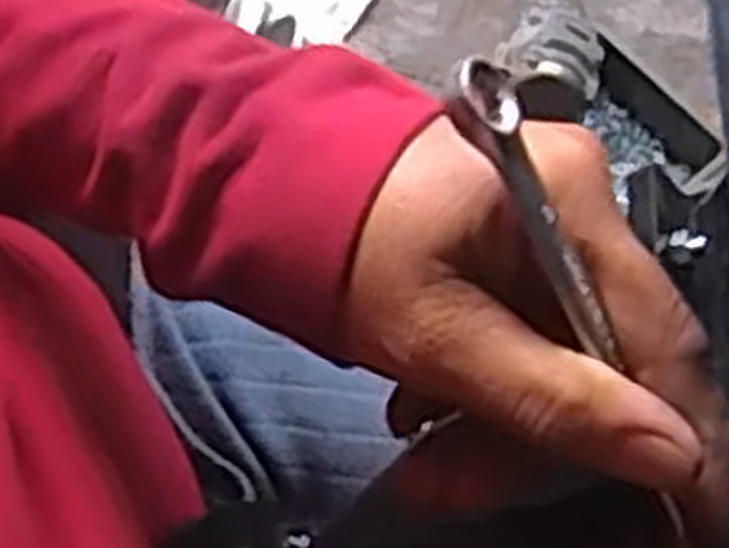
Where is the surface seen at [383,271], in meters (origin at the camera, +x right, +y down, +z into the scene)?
(0.004, -0.001, 0.285)

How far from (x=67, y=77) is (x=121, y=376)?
5.32 inches

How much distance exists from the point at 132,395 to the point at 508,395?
17.9 centimetres

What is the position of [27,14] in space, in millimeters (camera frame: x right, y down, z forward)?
(-82, -63, 326)

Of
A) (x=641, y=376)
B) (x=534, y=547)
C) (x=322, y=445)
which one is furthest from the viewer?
(x=322, y=445)

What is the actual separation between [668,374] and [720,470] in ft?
0.077

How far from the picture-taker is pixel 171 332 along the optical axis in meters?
0.445

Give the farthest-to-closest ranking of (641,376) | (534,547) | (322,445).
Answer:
(322,445) > (534,547) > (641,376)

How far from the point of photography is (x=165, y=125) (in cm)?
30.6

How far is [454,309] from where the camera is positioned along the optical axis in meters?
0.283

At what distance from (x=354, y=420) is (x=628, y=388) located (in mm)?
167

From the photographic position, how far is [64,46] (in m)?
0.319

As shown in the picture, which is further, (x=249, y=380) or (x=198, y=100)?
(x=249, y=380)

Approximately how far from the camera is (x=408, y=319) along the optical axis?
28.3cm

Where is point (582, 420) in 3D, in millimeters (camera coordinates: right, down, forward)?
(44, 30, 275)

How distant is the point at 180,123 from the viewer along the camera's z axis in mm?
306

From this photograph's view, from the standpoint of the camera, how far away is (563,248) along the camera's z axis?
28.0 centimetres

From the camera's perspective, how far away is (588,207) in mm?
285

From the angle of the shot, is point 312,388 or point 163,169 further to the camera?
point 312,388

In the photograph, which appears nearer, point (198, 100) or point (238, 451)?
point (198, 100)

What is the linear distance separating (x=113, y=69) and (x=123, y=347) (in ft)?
0.467

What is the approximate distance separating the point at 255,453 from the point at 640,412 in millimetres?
188

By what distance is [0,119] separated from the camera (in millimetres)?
328
